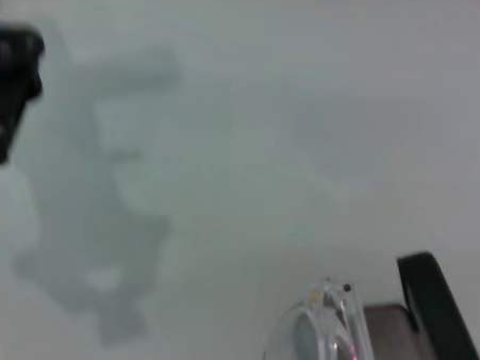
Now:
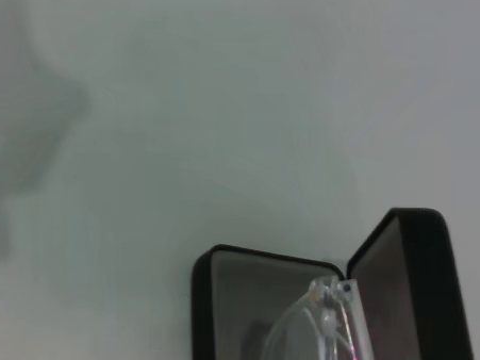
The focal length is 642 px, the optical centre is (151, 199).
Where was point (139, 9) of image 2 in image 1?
[211, 154]
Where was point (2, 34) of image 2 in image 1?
[126, 206]
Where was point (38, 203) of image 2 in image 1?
[174, 308]
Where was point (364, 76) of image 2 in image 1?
[402, 139]
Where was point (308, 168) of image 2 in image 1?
[368, 227]
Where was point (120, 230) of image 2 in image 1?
[233, 312]
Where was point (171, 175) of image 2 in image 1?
[261, 263]
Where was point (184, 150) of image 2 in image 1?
[266, 243]
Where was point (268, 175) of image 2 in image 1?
[336, 241]
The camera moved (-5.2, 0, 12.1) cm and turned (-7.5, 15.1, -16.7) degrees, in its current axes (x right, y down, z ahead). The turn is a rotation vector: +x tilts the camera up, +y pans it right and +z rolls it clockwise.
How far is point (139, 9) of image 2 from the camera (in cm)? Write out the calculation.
Match in image 1: (211, 154)
Lens distortion: small
Without the rotation = (211, 154) rotated by (7.5, -15.1, 16.7) degrees = (66, 63)
Shift in x = 66 - 139 = -73 px
Pixels from centre = 66 - 151 = -85 px
Depth = (focal length * move right - pixels from centre * move ahead) / shift = (642 * (-5.2) - (-85) * 12.1) / (-73) = (-3338.4 - (-1028.5)) / (-73) = -2309.9 / (-73) = 31.6 cm
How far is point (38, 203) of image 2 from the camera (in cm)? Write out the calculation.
Match in image 1: (174, 308)
Lens distortion: small
Without the rotation = (174, 308) rotated by (7.5, -15.1, 16.7) degrees = (-16, 203)
Shift in x = -16 - 38 = -54 px
Pixels from centre = -16 - 151 = -167 px
Depth = (focal length * move right - pixels from centre * move ahead) / shift = (642 * (-5.2) - (-167) * 12.1) / (-54) = (-3338.4 - (-2020.7)) / (-54) = -1317.7 / (-54) = 24.4 cm
